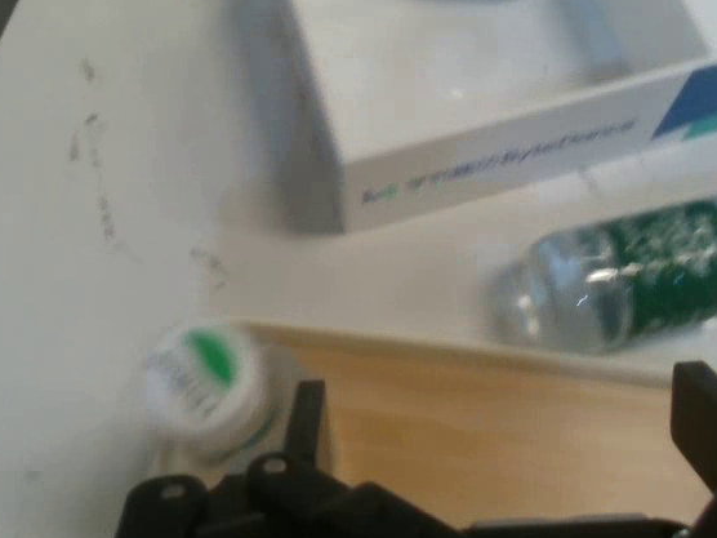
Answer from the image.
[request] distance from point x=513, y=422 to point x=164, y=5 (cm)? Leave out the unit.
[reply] 33.3
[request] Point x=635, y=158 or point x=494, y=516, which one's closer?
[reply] point x=494, y=516
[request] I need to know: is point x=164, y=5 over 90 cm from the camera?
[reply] No.
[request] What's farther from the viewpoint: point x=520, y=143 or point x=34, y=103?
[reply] point x=34, y=103
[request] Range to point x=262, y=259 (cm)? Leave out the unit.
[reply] 43.5
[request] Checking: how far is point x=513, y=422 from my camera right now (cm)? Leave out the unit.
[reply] 39.8
